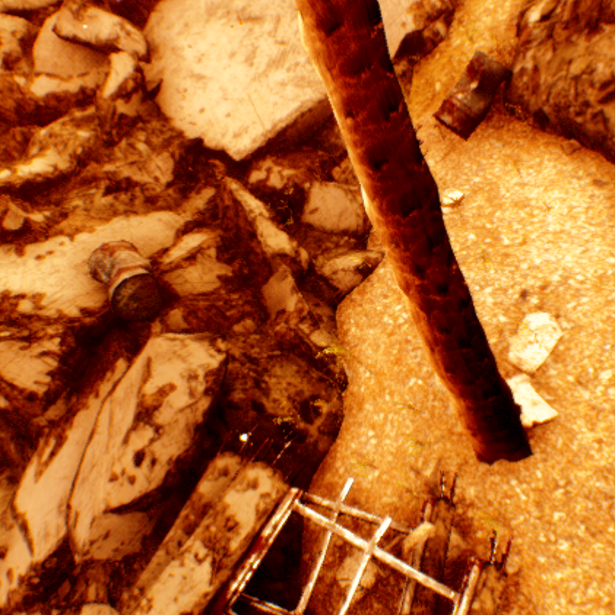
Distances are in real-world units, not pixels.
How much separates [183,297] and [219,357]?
151 cm

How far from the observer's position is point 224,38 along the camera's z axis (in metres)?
7.16

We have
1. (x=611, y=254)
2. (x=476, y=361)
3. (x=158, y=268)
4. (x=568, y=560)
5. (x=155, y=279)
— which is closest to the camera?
(x=476, y=361)

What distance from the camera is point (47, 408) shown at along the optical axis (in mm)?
5193

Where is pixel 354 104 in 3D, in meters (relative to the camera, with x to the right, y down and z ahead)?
(0.20, -0.85, 1.89)

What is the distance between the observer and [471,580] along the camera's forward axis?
283 cm

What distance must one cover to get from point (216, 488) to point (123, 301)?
221cm

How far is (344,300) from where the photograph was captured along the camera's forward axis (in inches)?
208

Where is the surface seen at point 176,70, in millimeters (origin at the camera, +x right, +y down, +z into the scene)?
(-2005, -3698, 7365)

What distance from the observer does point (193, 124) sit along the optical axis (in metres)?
6.78

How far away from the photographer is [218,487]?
3.67 metres

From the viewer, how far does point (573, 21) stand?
177 inches

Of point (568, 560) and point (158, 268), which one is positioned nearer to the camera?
point (568, 560)

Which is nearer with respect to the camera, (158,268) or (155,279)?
(155,279)

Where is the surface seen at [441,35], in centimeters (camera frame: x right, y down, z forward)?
(194, -392, 633)

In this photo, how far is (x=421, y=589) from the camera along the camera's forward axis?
2962 millimetres

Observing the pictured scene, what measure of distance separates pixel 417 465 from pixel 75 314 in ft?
12.6

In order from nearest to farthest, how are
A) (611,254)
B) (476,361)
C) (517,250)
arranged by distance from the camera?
(476,361) < (611,254) < (517,250)

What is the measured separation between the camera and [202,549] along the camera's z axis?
10.4 feet

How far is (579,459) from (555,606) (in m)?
0.90

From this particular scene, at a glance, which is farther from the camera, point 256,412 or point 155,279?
point 155,279

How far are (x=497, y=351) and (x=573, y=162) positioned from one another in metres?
2.45

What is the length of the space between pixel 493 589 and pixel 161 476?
2495mm
